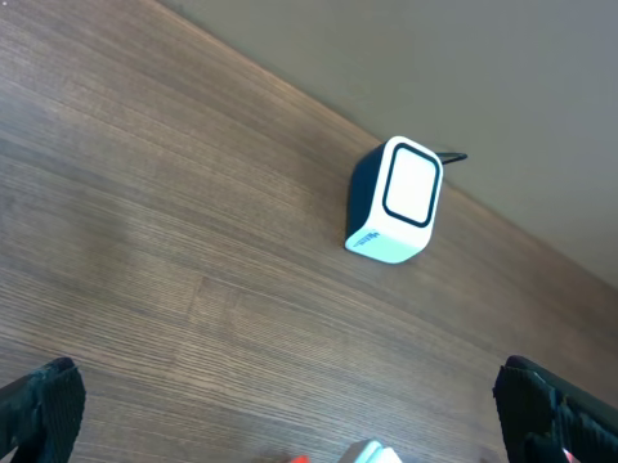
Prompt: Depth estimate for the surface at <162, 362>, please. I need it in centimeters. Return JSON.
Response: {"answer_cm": 33.8}

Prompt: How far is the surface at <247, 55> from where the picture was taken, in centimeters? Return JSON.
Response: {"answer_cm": 51.2}

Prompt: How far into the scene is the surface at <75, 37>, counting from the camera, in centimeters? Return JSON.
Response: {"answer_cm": 39.5}

